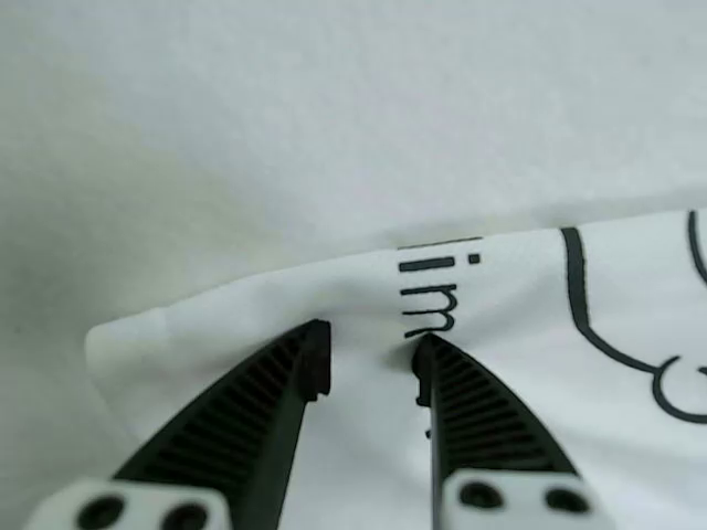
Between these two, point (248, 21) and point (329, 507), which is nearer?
point (248, 21)

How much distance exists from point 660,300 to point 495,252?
4.7 centimetres

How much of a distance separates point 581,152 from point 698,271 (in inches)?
1.72

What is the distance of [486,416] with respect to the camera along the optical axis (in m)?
0.10

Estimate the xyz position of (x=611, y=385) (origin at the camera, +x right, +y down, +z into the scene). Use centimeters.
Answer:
(7.4, 3.5, 14.4)

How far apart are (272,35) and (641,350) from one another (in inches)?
4.93

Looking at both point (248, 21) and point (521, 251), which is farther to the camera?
point (521, 251)

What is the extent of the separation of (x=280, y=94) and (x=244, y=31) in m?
0.01

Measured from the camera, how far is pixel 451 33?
0.10 m

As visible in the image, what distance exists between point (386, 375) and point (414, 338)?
0.01 metres

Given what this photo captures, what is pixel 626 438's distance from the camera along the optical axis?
0.493 feet

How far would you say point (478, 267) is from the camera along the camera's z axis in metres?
0.13

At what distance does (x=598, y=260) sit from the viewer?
0.13 m

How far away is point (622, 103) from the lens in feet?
0.36

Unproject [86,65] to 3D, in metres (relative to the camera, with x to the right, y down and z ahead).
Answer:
(-0.054, -0.041, 0.102)

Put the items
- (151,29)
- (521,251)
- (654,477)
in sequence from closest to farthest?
(151,29) < (521,251) < (654,477)

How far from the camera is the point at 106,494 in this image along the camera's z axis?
74 mm

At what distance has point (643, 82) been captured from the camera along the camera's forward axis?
0.11 meters

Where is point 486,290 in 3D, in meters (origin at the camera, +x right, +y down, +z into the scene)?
(0.035, 0.007, 0.130)

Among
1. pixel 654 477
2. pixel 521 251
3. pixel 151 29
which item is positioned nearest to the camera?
pixel 151 29

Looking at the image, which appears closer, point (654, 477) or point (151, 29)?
point (151, 29)

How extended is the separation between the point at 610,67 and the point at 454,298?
0.06 meters

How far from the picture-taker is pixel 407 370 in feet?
0.47
